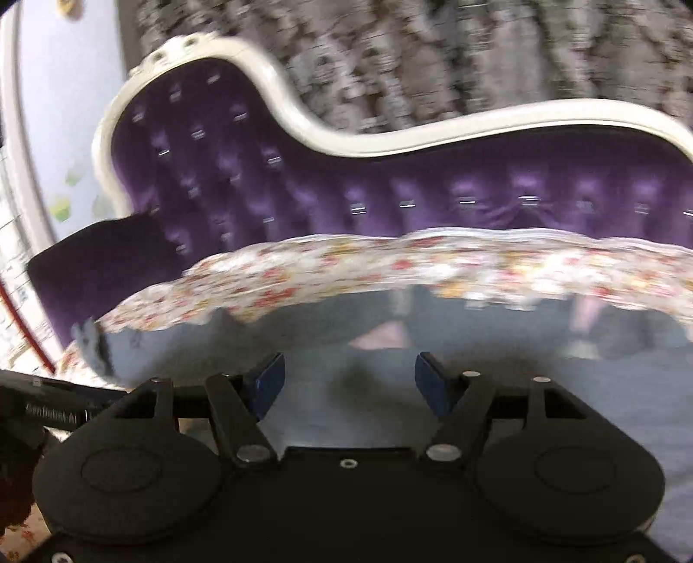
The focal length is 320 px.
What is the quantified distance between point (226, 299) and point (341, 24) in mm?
494

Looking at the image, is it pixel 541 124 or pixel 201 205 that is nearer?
pixel 541 124

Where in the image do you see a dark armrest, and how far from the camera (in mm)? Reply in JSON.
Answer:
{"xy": [100, 260], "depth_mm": 493}

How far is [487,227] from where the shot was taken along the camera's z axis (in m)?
0.42

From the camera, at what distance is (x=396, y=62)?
45.2cm

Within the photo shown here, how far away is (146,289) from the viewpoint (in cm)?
52.1

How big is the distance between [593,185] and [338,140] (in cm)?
41.5

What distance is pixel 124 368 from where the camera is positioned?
0.30 meters

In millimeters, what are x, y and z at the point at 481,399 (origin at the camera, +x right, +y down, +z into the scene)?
(35, 31, 77)

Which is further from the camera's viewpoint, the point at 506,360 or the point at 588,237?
the point at 588,237

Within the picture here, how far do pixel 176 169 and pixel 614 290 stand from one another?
74.5cm

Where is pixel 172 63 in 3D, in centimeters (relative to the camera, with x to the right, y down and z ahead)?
(-40.4, -49.6, 52.0)

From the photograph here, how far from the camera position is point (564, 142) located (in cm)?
33.3

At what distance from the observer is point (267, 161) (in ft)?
1.84

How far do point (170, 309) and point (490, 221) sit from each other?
0.48m

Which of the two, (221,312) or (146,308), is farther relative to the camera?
(146,308)

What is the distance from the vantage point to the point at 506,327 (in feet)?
0.81

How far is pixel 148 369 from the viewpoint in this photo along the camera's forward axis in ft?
0.97
